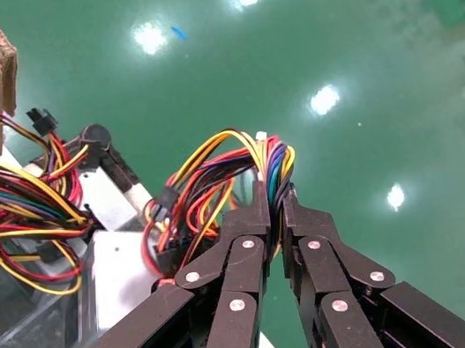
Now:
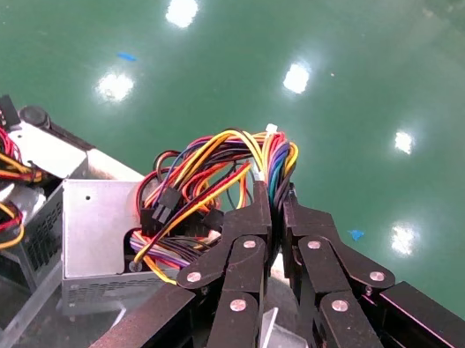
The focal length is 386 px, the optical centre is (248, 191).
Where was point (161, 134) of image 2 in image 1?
[181, 118]
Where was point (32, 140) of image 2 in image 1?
[94, 182]
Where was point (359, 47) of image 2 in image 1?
[393, 103]
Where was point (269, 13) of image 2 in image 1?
[325, 38]
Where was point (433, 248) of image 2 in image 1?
hidden
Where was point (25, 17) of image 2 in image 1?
out of view
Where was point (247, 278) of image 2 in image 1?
on the gripper
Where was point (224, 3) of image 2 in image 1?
[287, 12]
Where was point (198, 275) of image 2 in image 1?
on the gripper
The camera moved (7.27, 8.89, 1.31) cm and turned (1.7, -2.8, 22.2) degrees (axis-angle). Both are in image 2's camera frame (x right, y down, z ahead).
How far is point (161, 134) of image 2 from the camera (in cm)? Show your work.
Same point in image 1: (181, 118)
Lens distortion: small
Corrected for the turn = (181, 118) rotated by (-1.7, 2.8, -22.2) degrees = (180, 157)
Disparity in y = 157 − 134 = 23 px
Pixels from centre = 157 − 191 = -34 px
Depth = (focal length × move down − pixels from centre × move ahead) ÷ disparity = (386 × 8.89 − (-34) × 1.31) ÷ 23 = (3431.54 − (-44.54)) ÷ 23 = 3476.08 ÷ 23 = 151.1 cm
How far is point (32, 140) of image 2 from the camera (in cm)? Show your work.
Same point in image 1: (94, 182)
Lens distortion: small
Corrected for the turn = (94, 182) rotated by (-1.7, 2.8, -22.2) degrees = (125, 248)
Disparity in y = 248 − 140 = 108 px
Pixels from centre = 248 − 191 = 57 px
Depth = (focal length × move down − pixels from centre × move ahead) ÷ disparity = (386 × 8.89 − 57 × 1.31) ÷ 108 = (3431.54 − 74.67) ÷ 108 = 3356.87 ÷ 108 = 31.1 cm
